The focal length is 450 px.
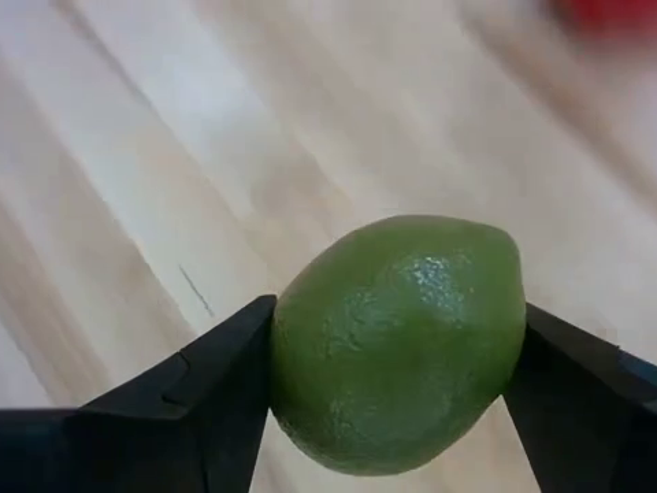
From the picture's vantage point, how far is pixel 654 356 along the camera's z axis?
159 millimetres

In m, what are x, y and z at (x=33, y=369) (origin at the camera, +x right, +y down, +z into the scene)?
(-0.138, 0.058, 0.216)

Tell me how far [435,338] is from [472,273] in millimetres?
14

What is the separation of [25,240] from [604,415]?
25.1 centimetres

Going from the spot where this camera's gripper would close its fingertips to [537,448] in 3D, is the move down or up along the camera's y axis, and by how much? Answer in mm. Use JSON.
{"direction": "down", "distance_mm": 24}

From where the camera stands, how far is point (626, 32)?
0.175 m

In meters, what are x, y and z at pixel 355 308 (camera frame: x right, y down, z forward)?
(0.005, 0.011, 0.076)

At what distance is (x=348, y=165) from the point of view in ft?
0.639

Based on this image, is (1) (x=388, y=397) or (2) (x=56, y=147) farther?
(2) (x=56, y=147)

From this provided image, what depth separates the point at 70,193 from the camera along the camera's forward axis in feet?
0.734

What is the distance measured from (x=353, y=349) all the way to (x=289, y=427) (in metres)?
0.023

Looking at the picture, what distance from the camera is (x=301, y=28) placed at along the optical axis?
20.8cm

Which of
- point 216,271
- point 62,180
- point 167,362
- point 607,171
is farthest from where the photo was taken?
point 62,180

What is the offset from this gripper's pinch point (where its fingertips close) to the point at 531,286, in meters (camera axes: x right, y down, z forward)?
(0.064, -0.002, 0.063)

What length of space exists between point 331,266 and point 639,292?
14.4 centimetres

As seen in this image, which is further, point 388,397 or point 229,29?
point 229,29

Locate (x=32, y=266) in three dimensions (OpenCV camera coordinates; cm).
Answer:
(-14.4, 1.0, 22.3)

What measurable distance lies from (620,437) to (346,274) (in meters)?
0.050

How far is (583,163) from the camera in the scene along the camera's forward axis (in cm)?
17.3

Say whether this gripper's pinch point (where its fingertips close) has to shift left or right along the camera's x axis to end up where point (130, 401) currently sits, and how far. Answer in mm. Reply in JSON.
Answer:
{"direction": "left", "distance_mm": 43}

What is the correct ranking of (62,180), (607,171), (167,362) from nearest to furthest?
(167,362), (607,171), (62,180)

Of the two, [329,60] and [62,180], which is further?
[62,180]

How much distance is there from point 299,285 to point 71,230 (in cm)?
17.9

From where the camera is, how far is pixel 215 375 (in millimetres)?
68

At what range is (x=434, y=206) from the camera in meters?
0.184

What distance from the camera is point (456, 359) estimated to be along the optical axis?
0.074 metres

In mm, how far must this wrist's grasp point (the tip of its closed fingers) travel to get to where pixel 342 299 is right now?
36
